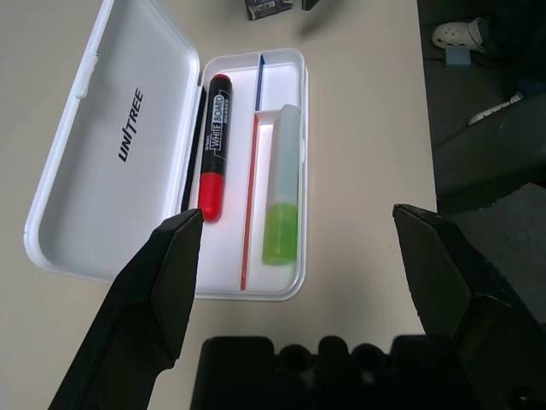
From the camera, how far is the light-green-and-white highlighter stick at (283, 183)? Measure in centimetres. 22.1 cm
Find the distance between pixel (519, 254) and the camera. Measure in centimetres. 83.8 cm
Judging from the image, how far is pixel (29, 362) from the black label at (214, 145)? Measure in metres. 0.187 m
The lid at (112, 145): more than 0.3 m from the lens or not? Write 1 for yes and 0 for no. 0
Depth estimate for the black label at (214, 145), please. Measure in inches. 9.7 in
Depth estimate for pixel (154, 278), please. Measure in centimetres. 8.4 cm
